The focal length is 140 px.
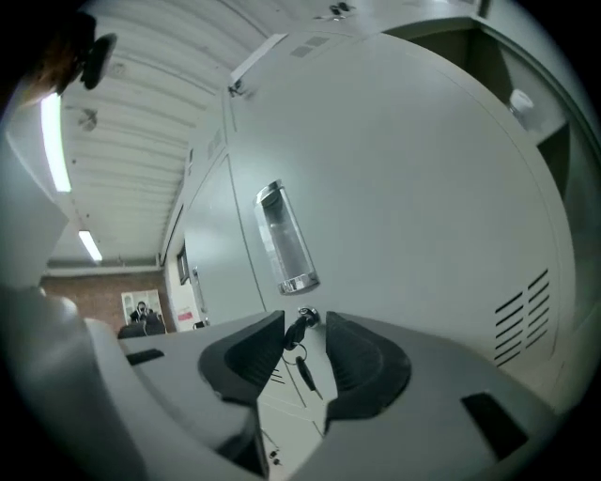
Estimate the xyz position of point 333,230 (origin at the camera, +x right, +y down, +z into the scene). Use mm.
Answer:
(24, -8, 106)

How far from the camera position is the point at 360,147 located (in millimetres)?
95

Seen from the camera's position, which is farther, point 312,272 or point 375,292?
point 312,272

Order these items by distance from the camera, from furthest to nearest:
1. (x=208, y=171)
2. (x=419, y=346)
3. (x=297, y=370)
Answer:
1. (x=208, y=171)
2. (x=297, y=370)
3. (x=419, y=346)

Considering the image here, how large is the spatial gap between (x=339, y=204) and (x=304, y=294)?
0.080m

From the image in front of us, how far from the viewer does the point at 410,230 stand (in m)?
0.078

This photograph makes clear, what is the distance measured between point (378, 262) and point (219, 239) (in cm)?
22.9

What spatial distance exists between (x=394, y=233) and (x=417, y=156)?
5.8 centimetres

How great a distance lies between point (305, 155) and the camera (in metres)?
0.122

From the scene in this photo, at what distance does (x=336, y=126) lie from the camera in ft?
0.345

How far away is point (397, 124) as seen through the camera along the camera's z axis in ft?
0.257

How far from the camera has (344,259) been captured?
101 millimetres

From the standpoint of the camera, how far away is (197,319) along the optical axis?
970mm

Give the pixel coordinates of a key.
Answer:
(300,329)

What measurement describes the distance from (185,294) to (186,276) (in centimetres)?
223.7

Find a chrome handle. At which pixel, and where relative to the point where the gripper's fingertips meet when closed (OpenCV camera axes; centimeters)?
[286, 240], offset (-0.7, -5.5, 1.9)

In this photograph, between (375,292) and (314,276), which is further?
(314,276)

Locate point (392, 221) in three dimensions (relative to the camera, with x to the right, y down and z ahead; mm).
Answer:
(60, -14, 84)

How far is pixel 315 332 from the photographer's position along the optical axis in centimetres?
12.1
